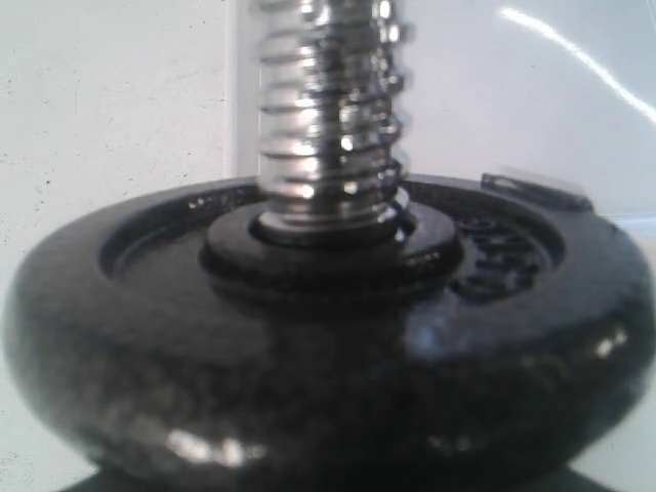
**Question:** Please give distance of the surface at <174, 69> from the surface at <213, 159>.
**Answer:** 6.6 cm.

**Question:** How far from the camera would you say the surface at <403, 39> is?
**Answer:** 30.2 cm.

**Question:** Say the depth of the surface at <426, 82>.
**Answer:** 29.5 cm.

**Question:** So how far is the surface at <236, 168> from the surface at <403, 39>?
**Answer:** 12.7 cm.

**Question:** How far would I have to move to get from the surface at <426, 82> to the surface at <145, 75> in a straight line?
**Answer:** 16.5 cm.

